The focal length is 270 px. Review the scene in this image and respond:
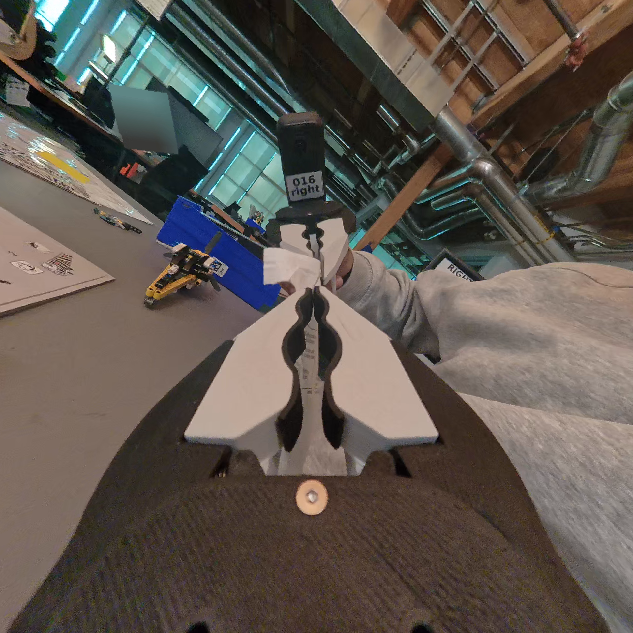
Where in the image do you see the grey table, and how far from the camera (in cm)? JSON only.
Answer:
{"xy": [85, 359], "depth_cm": 19.1}

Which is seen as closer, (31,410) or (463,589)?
(463,589)

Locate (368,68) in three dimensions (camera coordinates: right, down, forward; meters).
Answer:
(0.471, -2.235, 2.392)

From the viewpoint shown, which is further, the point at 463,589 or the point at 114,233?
the point at 114,233

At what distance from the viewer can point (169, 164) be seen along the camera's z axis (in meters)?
2.176

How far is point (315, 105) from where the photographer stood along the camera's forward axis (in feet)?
13.805

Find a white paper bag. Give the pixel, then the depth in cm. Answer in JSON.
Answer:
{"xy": [310, 363], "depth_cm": 17.7}

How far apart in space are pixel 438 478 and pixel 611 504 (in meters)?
0.156

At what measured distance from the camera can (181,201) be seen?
1.886 feet

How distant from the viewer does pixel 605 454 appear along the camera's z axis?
0.143 metres

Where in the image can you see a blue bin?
(222,246)

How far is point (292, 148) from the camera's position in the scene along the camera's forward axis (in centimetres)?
26.0

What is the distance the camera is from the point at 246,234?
70.61 inches

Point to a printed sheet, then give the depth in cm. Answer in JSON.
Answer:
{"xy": [37, 270], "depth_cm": 23.0}

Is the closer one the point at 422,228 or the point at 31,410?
the point at 31,410

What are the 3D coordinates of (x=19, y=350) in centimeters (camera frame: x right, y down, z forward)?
(-18.3, 2.1, 16.4)

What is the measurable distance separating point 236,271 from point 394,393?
0.588 metres

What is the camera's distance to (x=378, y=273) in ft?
1.340

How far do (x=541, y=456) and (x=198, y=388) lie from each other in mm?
194

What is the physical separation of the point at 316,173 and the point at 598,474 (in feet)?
1.023

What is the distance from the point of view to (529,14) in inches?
81.41
